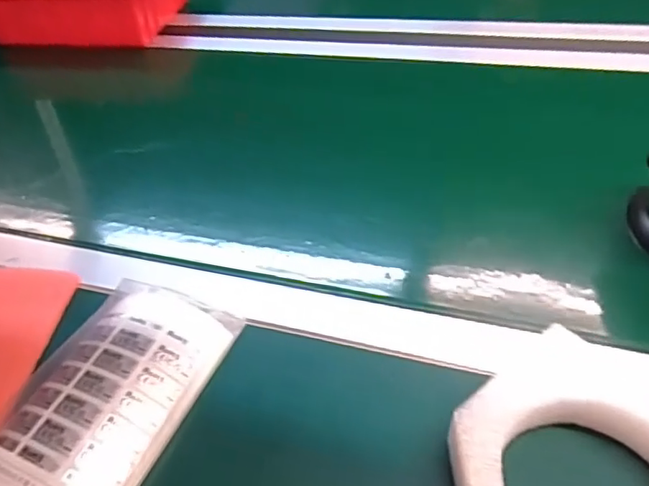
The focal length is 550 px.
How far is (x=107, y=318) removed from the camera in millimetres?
405

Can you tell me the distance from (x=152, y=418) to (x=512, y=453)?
0.743 ft

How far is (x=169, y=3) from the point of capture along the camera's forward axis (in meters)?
0.818

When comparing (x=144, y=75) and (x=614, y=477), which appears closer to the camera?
(x=614, y=477)

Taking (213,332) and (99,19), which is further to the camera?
(99,19)

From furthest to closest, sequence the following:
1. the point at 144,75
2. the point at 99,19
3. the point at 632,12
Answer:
the point at 632,12, the point at 144,75, the point at 99,19

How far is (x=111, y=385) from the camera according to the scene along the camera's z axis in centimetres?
35.2

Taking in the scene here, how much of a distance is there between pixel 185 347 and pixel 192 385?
0.090ft

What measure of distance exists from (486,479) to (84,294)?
333mm

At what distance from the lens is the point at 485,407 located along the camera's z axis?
0.327 meters

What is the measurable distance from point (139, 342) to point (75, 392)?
52mm

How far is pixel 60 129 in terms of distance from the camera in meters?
1.019

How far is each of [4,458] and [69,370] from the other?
0.215ft

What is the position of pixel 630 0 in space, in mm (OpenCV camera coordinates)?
(630, -510, 1194)

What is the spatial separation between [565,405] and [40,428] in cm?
31.2

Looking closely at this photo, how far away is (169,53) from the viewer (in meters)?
0.827

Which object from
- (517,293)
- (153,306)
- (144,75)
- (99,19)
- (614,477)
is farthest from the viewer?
(144,75)

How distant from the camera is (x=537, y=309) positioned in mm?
435

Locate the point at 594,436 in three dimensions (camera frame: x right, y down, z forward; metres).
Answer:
(0.157, 0.114, 0.351)

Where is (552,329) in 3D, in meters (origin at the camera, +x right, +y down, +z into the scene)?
(0.140, 0.053, 0.364)

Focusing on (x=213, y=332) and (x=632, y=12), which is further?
(x=632, y=12)

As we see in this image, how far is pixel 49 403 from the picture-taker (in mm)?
345

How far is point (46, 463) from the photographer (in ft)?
1.036
